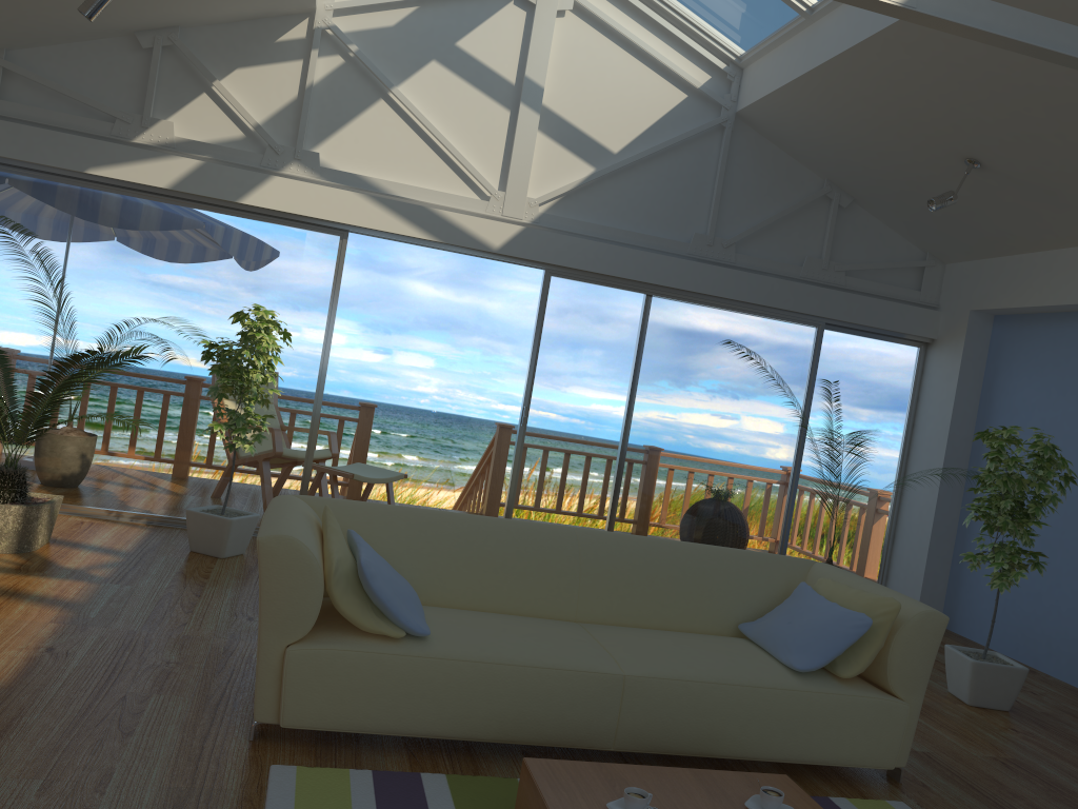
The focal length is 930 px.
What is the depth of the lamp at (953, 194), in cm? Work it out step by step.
Edges: (978, 160), (930, 211)
Physical span ~ 40.0 cm
Span in the image = sqrt((978 - 930)**2 + (211 - 160)**2) = 70 px
Distance from the camera = focal length * physical span / span in the image = 930 * 40.0 / 70 = 531.4 cm
